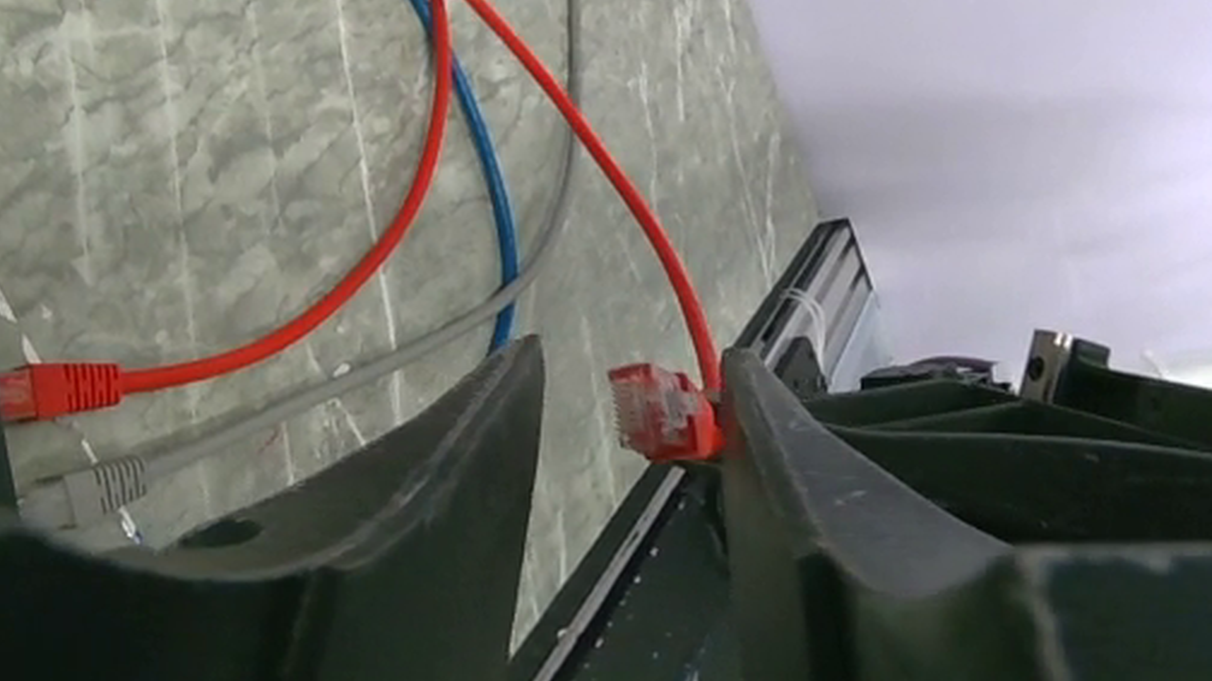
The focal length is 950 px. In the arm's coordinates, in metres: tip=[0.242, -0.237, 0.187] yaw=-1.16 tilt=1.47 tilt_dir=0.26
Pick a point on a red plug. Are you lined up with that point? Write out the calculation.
Red plug: pixel (664, 417)
Where the gripper would land if lowered vertically: (71, 489)
Offset right in the image ≈ 0.012 m
Offset up in the image ≈ -0.004 m
Image right, in the arm's axes = (cos(yaw), sin(yaw)) = (cos(-1.16), sin(-1.16)) = (0.399, -0.917)
Image up, in the arm's axes = (-sin(yaw), cos(yaw)) = (0.917, 0.399)
Move = offset right * image right + offset up * image up = 0.012 * (0.399, -0.917) + (-0.004) * (0.917, 0.399) = (0.001, -0.013) m
Target = tip + move = (0.242, -0.237) + (0.001, -0.013) = (0.243, -0.250) m
Distance to move = sqrt(0.001^2 + (-0.013)^2) = 0.013 m
Lined up (within 0.02 m)? 0.013 < 0.02, so yes
